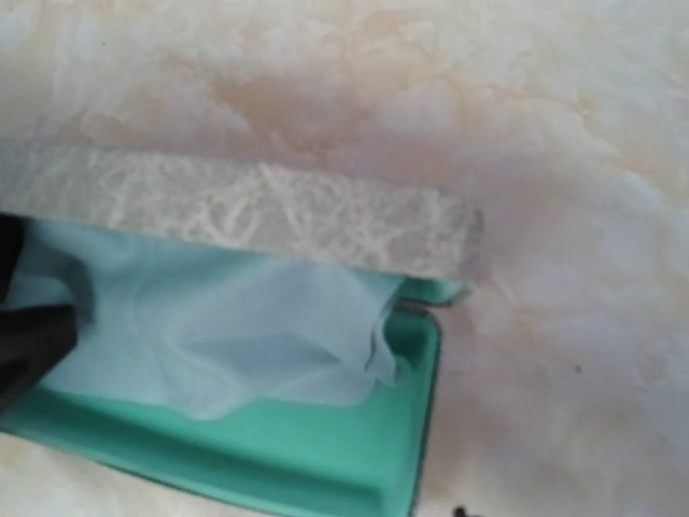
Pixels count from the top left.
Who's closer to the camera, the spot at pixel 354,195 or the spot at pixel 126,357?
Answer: the spot at pixel 354,195
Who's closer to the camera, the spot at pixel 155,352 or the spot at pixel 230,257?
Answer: the spot at pixel 230,257
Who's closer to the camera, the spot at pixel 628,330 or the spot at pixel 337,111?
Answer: the spot at pixel 628,330
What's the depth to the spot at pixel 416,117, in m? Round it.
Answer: 0.19 m
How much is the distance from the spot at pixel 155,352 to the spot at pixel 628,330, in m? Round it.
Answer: 0.15 m
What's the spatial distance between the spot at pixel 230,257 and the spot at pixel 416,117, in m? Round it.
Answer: 0.09 m
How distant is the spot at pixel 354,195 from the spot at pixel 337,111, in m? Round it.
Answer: 0.11 m
